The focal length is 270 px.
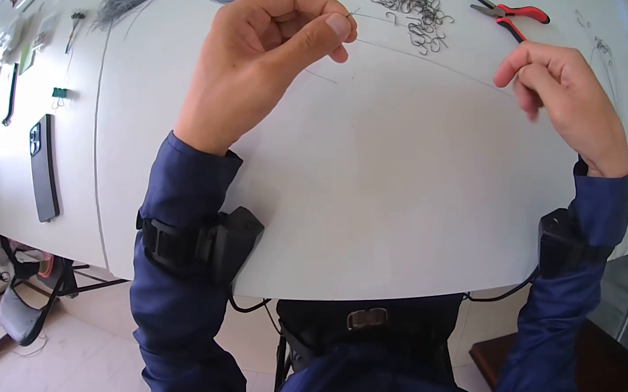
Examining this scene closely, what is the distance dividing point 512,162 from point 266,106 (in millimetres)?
216

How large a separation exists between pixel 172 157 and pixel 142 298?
0.134 m

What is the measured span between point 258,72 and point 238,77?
0.012 metres

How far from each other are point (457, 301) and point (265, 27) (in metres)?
0.493

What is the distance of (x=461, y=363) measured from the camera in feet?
3.289

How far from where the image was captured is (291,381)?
1.159 ft

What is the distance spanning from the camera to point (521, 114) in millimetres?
183

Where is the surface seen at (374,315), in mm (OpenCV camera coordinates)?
(90, 182, 377)

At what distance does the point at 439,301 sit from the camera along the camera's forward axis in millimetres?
412

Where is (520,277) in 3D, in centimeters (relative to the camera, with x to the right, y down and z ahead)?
(23.1, 9.0, 22.9)

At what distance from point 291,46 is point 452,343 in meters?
1.385

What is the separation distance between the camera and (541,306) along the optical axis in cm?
20.1

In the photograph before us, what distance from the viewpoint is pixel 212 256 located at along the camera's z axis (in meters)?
0.202

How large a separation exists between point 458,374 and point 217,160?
1.381 metres

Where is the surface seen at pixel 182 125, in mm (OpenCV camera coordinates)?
(-82, -44, 151)

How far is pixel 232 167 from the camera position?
20.2 cm

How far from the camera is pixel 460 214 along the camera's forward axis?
0.220m

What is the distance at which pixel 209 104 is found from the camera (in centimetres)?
14.0
